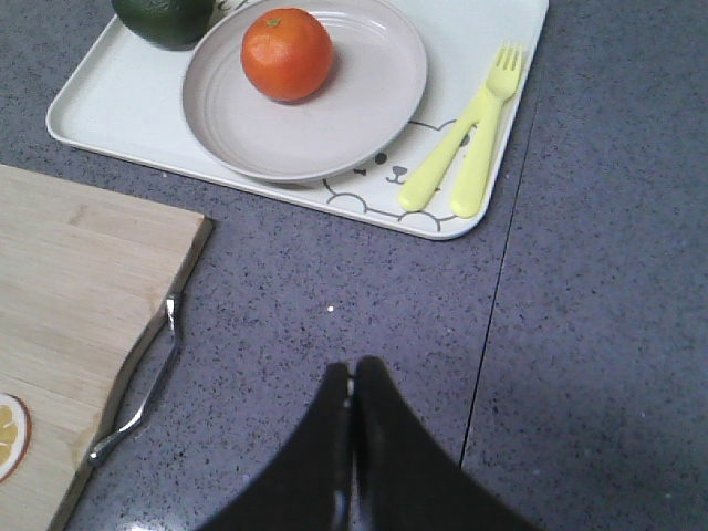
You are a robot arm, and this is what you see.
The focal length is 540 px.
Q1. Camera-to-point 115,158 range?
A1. 0.452 meters

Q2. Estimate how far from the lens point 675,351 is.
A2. 0.337 meters

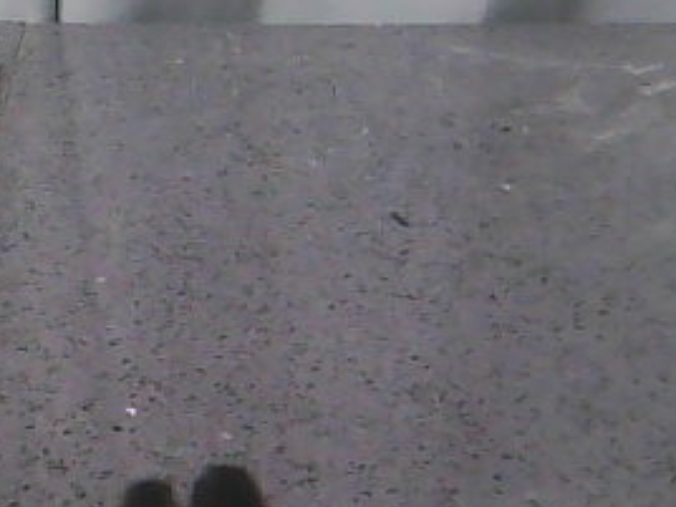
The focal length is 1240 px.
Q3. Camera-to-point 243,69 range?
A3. 0.610 meters

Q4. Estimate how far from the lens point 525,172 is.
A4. 0.546 meters

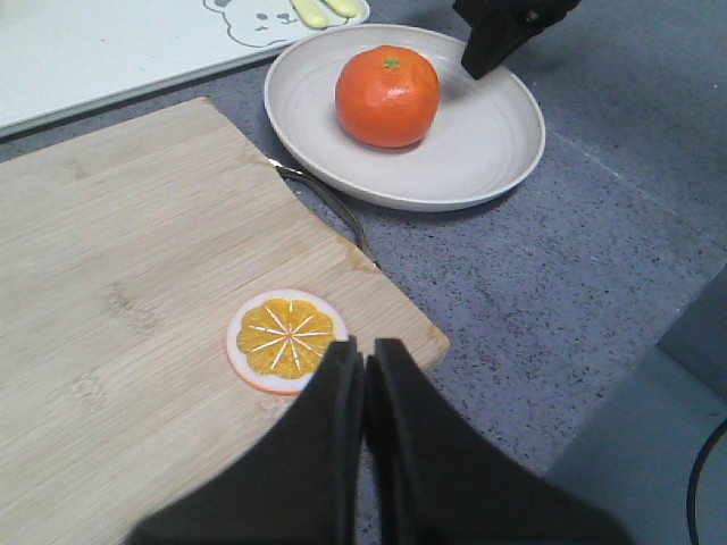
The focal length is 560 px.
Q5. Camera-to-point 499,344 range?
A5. 0.308 meters

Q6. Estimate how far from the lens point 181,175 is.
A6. 0.333 meters

